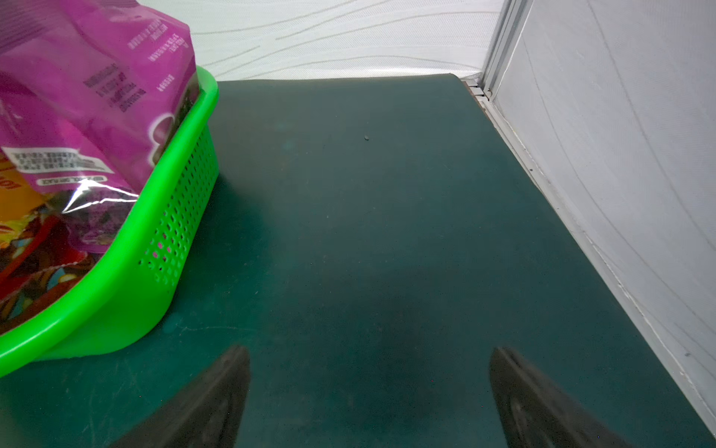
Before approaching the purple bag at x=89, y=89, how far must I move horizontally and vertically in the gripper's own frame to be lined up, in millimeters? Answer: left: 159 millimeters / up: 86 millimeters
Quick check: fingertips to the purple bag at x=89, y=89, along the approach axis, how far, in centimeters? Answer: roughly 9.5 centimeters
